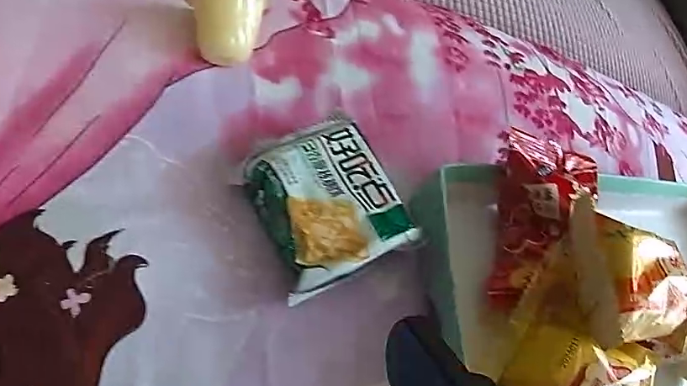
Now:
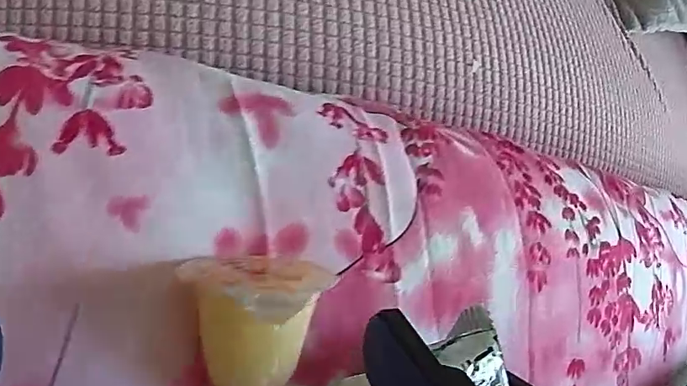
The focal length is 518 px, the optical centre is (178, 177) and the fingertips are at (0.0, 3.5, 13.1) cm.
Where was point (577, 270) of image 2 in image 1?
[498, 75]
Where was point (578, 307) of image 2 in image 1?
[502, 98]
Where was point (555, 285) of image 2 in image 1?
[473, 75]
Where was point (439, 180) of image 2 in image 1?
out of view
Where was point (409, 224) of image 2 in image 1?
[342, 12]
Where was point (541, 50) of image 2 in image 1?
out of view
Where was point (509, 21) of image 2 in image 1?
out of view
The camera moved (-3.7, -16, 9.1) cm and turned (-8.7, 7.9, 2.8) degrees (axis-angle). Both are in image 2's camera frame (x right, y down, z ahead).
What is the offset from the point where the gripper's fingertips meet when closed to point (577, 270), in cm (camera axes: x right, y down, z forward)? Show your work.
Same point in image 1: (498, 75)
Lens distortion: too large to triangulate
Depth ≈ 19.4 cm
Right of the camera ≈ 19.4 cm
Down from the camera ≈ 4.5 cm
Offset = (right, down, depth) - fingertips = (19.4, 4.5, 19.4) - (0.0, 3.5, 13.1) = (19.4, 1.0, 6.3) cm
Would the fingertips close on that exact spot? no
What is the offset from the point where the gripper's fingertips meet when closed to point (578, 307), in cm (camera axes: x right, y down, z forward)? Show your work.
Same point in image 1: (502, 98)
Lens distortion: too large to triangulate
Depth ≈ 18.7 cm
Right of the camera ≈ 19.1 cm
Down from the camera ≈ 6.2 cm
Offset = (right, down, depth) - fingertips = (19.1, 6.2, 18.7) - (0.0, 3.5, 13.1) = (19.1, 2.7, 5.6) cm
Would the fingertips close on that exact spot? no
